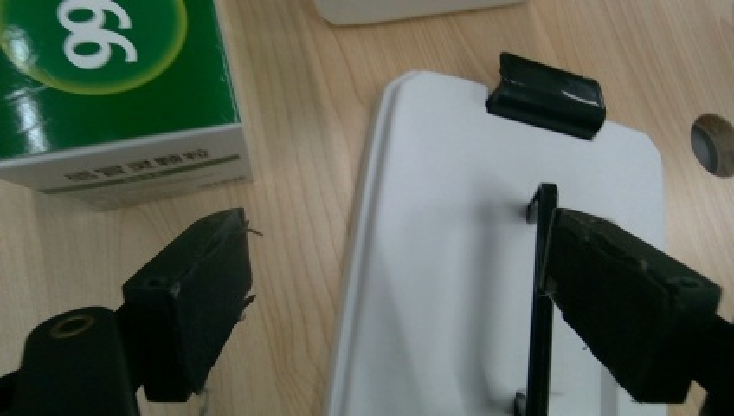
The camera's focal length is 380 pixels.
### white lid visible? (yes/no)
yes

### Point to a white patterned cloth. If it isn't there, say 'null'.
null

